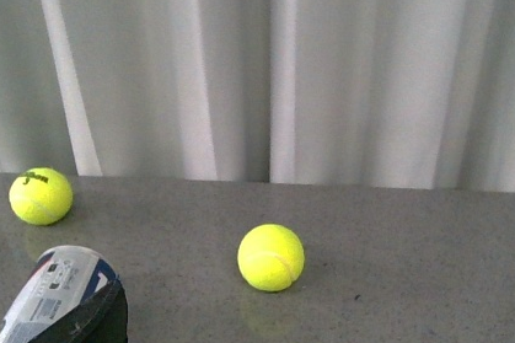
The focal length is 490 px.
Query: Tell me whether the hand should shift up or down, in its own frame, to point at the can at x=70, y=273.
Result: Move the gripper down.
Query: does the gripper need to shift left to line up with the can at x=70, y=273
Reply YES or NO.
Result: YES
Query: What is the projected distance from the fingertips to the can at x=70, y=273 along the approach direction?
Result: About 24.9 cm along the axis.
